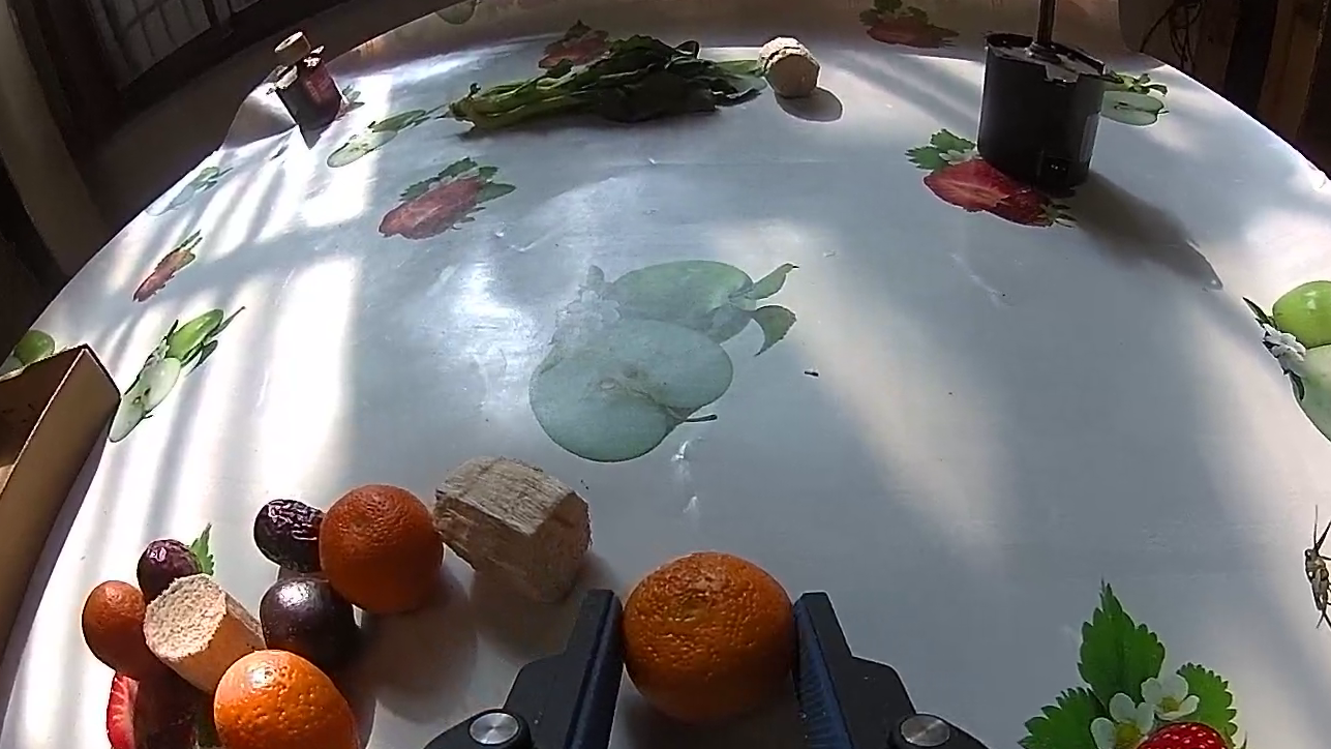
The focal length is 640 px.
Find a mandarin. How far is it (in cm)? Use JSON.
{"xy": [707, 623], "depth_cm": 10.6}
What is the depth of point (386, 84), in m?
0.501
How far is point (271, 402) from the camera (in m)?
0.204
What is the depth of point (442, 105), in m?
0.415
